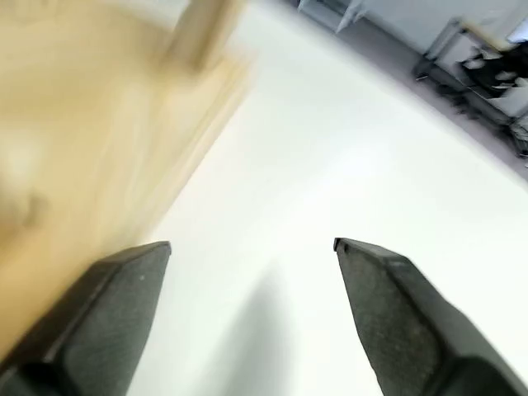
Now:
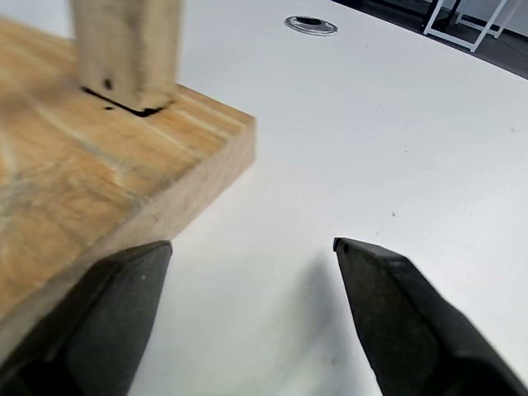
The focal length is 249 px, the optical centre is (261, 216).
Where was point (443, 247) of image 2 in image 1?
[302, 221]
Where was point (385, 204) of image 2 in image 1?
[262, 189]
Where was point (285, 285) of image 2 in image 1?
[175, 271]
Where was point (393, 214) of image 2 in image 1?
[268, 198]
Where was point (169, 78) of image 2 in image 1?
moved
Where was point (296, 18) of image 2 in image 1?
out of view
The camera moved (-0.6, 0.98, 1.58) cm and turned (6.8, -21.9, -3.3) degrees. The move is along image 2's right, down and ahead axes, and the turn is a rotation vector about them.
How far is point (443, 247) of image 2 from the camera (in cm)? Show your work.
Match in image 1: (302, 221)
Lens distortion: small
Corrected for the turn = (302, 221) rotated by (-6.8, 21.9, 3.3) degrees = (412, 260)
Disparity in x = 412 - 443 = -31 px
Pixels from centre = 412 - 261 = 151 px
Depth = (focal length × move right - pixels from centre × move ahead) / disparity = (249 × (-0.6) - 151 × 1.58) / (-31) = (-149.4 - 238.58) / (-31) = -387.98 / (-31) = 12.5 cm
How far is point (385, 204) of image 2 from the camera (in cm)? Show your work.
Match in image 1: (262, 189)
Lens distortion: small
Corrected for the turn = (262, 189) rotated by (-6.8, 21.9, 3.3) degrees = (363, 221)
Disparity in x = 363 - 385 = -22 px
Pixels from centre = 363 - 261 = 102 px
Depth = (focal length × move right - pixels from centre × move ahead) / disparity = (249 × (-0.6) - 102 × 1.58) / (-22) = (-149.4 - 161.16) / (-22) = -310.56 / (-22) = 14.1 cm
